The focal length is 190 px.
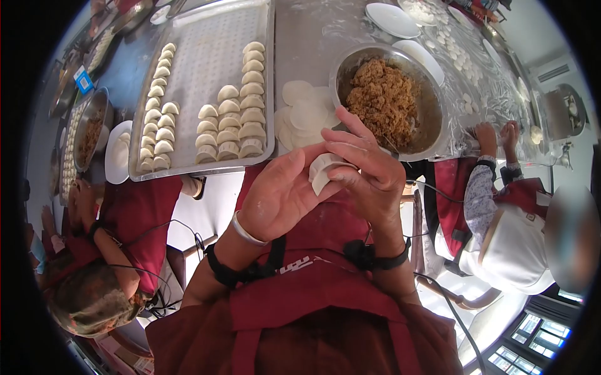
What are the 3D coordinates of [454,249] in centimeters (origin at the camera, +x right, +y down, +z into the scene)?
(42.6, 18.8, 45.2)

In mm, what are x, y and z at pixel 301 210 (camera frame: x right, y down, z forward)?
(-15, 29, 237)

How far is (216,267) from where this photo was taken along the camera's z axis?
0.235 m

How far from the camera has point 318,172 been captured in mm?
211

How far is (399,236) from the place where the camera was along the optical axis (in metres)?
0.249

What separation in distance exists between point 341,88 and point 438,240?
528 mm

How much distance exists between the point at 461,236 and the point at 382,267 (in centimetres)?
34.6

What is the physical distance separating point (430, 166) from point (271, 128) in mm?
550

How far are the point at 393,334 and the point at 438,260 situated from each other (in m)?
0.531

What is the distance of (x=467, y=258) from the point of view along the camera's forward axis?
394mm

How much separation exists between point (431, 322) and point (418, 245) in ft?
1.620

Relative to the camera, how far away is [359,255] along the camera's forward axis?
0.287 metres

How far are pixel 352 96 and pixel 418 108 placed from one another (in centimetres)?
19.3

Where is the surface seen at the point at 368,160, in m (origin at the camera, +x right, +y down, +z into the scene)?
(0.056, -0.028, 0.192)

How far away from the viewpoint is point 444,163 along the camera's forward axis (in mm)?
532

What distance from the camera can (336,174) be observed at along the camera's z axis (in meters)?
0.199

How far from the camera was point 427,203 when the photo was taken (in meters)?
0.589

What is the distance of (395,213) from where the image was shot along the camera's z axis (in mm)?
225
